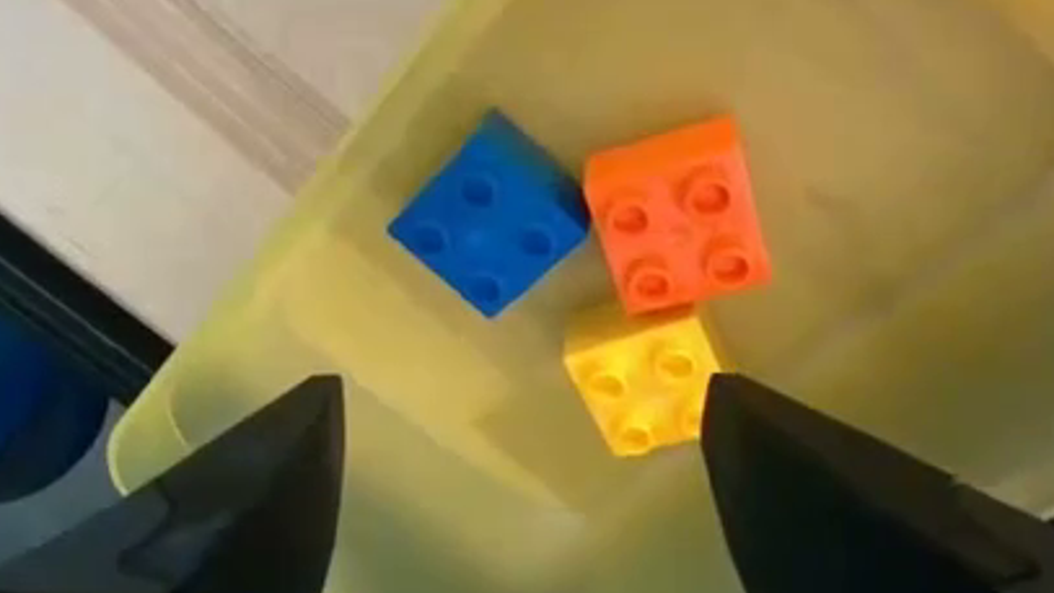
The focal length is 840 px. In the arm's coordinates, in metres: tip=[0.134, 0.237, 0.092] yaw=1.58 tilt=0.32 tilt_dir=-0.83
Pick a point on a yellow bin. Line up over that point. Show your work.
Yellow bin: at (980, 143)
Spot straight below the gripper: (599, 160)
Offset right in the picture: about 0.075 m
Offset up in the picture: about 0.003 m
Picture right, in the arm's axes = (cos(yaw), sin(yaw)) = (cos(1.58), sin(1.58)) = (-0.009, 1.000)
Picture up, in the arm's axes = (-sin(yaw), cos(yaw)) = (-1.000, -0.009)
Move = offset right * picture right + offset up * picture up = 0.075 * (-0.009, 1.000) + 0.003 * (-1.000, -0.009) = (-0.004, 0.075) m
New position = tip + move = (0.134, 0.237) + (-0.004, 0.075) = (0.130, 0.312) m
Length of the move = sqrt((-0.004)^2 + 0.075^2) = 0.075 m
Lined up to begin with (within 0.02 m)? 0.075 >= 0.02, so no
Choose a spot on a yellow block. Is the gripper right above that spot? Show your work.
Yellow block: at (640, 379)
Spot straight below the gripper: (599, 160)
Offset right in the picture: about 0.015 m
Offset up in the picture: about -0.048 m
Picture right, in the arm's axes = (cos(yaw), sin(yaw)) = (cos(1.58), sin(1.58)) = (-0.009, 1.000)
Picture up, in the arm's axes = (-sin(yaw), cos(yaw)) = (-1.000, -0.009)
Move = offset right * picture right + offset up * picture up = 0.015 * (-0.009, 1.000) + (-0.048) * (-1.000, -0.009) = (0.048, 0.015) m
New position = tip + move = (0.134, 0.237) + (0.048, 0.015) = (0.182, 0.252) m
Length of the move = sqrt(0.048^2 + 0.015^2) = 0.050 m
Lined up (within 0.02 m)? 0.050 >= 0.02, so no
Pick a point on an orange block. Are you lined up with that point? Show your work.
Orange block: at (682, 213)
Spot straight below the gripper: (599, 160)
Offset right in the picture: about 0.017 m
Offset up in the picture: about -0.006 m
Picture right, in the arm's axes = (cos(yaw), sin(yaw)) = (cos(1.58), sin(1.58)) = (-0.009, 1.000)
Picture up, in the arm's axes = (-sin(yaw), cos(yaw)) = (-1.000, -0.009)
Move = offset right * picture right + offset up * picture up = 0.017 * (-0.009, 1.000) + (-0.006) * (-1.000, -0.009) = (0.006, 0.017) m
New position = tip + move = (0.134, 0.237) + (0.006, 0.017) = (0.140, 0.254) m
Length of the move = sqrt(0.006^2 + 0.017^2) = 0.018 m
Lined up (within 0.02 m)? 0.018 < 0.02, so yes
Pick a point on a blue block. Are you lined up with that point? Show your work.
Blue block: at (488, 221)
Spot straight below the gripper: (599, 160)
Offset right in the picture: about -0.021 m
Offset up in the picture: about -0.012 m
Picture right, in the arm's axes = (cos(yaw), sin(yaw)) = (cos(1.58), sin(1.58)) = (-0.009, 1.000)
Picture up, in the arm's axes = (-sin(yaw), cos(yaw)) = (-1.000, -0.009)
Move = offset right * picture right + offset up * picture up = -0.021 * (-0.009, 1.000) + (-0.012) * (-1.000, -0.009) = (0.012, -0.021) m
New position = tip + move = (0.134, 0.237) + (0.012, -0.021) = (0.146, 0.216) m
Length of the move = sqrt(0.012^2 + (-0.021)^2) = 0.024 m
Lined up (within 0.02 m)? 0.024 >= 0.02, so no
